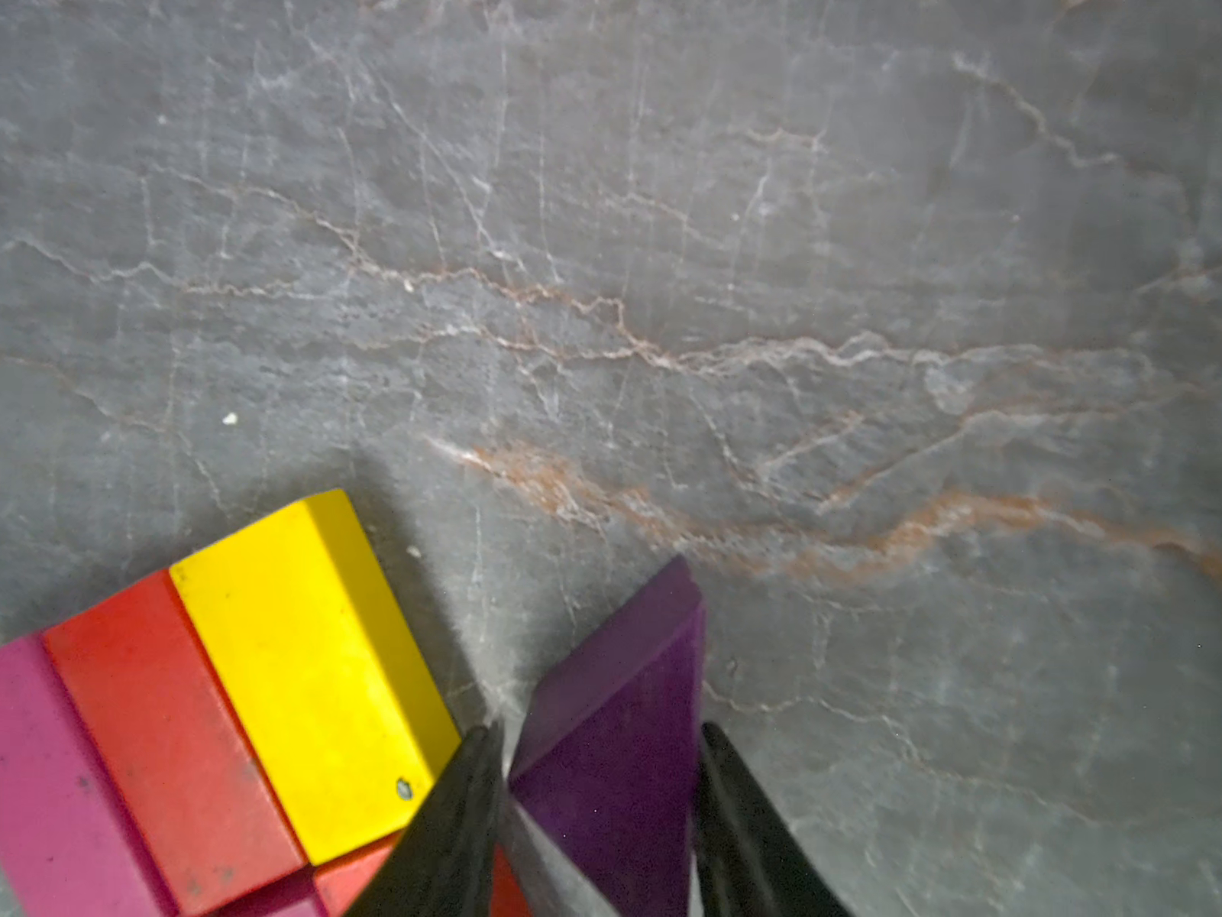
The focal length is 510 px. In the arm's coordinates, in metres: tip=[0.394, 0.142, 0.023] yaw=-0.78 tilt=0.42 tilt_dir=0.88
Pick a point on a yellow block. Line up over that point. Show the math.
Yellow block: at (304, 675)
Going straight down, the gripper lands at: (596, 749)
Error right in the image ≈ -0.055 m
Error up in the image ≈ 0.013 m
Image right, in the arm's axes = (cos(yaw), sin(yaw)) = (cos(-0.78), sin(-0.78)) = (0.711, -0.703)
Image up, in the arm's axes = (-sin(yaw), cos(yaw)) = (0.703, 0.711)
Move = error right · image right + error up · image up = -0.055 · (0.711, -0.703) + 0.013 · (0.703, 0.711) = (-0.030, 0.048) m
New position = tip + move = (0.394, 0.142) + (-0.030, 0.048) = (0.364, 0.190) m
Length of the move = √((-0.030)² + 0.048²) = 0.057 m
Already lined up (within 0.02 m)? 0.057 ≥ 0.02, so no
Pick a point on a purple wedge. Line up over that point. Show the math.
Purple wedge: at (614, 737)
Going straight down, the gripper lands at: (596, 749)
Error right in the image ≈ 0.004 m
Error up in the image ≈ 0.011 m
Image right, in the arm's axes = (cos(yaw), sin(yaw)) = (cos(-0.78), sin(-0.78)) = (0.711, -0.703)
Image up, in the arm's axes = (-sin(yaw), cos(yaw)) = (0.703, 0.711)
Move = error right · image right + error up · image up = 0.004 · (0.711, -0.703) + 0.011 · (0.703, 0.711) = (0.011, 0.005) m
New position = tip + move = (0.394, 0.142) + (0.011, 0.005) = (0.405, 0.147) m
Length of the move = √(0.011² + 0.005²) = 0.012 m
Already lined up (within 0.02 m)? 0.012 < 0.02, so yes
